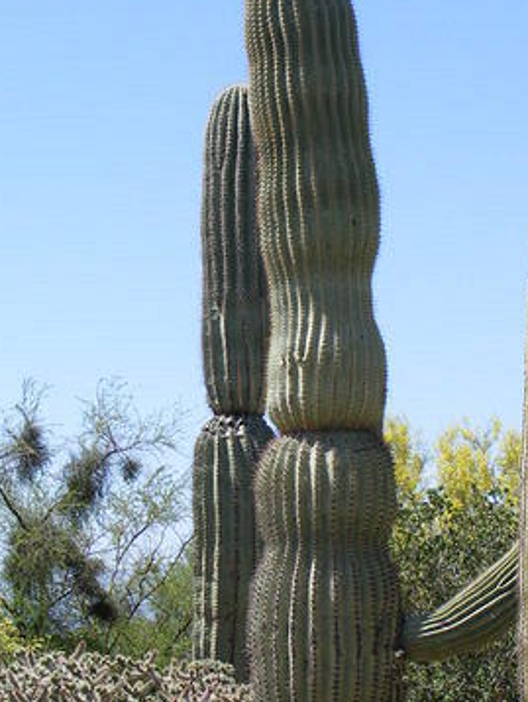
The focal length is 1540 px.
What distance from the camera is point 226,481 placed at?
24.8ft

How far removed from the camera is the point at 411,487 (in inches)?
1004

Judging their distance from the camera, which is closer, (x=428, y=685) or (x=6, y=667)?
(x=6, y=667)

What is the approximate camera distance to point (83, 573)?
2187cm

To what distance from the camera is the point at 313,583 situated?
519 cm

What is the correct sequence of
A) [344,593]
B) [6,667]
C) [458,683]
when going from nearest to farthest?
[344,593], [6,667], [458,683]

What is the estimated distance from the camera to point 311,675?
511 cm

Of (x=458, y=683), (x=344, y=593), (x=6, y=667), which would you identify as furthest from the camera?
(x=458, y=683)

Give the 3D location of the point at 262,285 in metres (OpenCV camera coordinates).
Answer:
(-0.01, -0.33, 7.82)

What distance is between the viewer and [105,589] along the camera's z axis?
22134 millimetres

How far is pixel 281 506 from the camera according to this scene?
5.31 meters

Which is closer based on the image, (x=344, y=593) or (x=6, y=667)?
(x=344, y=593)

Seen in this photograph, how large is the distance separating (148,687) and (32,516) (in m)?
16.1

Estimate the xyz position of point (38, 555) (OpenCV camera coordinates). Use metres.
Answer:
(-3.15, 2.87, 21.58)

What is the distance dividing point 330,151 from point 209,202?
2398mm

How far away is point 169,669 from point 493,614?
1.76 meters

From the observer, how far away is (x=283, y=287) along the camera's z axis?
5.58 metres

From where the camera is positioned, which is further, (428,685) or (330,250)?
(428,685)

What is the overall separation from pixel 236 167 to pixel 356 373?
2741mm

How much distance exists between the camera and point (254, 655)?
17.4 ft

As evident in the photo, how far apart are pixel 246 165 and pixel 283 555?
3093 millimetres

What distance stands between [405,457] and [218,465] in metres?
23.1

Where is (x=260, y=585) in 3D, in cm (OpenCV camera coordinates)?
(-1, 82, 537)
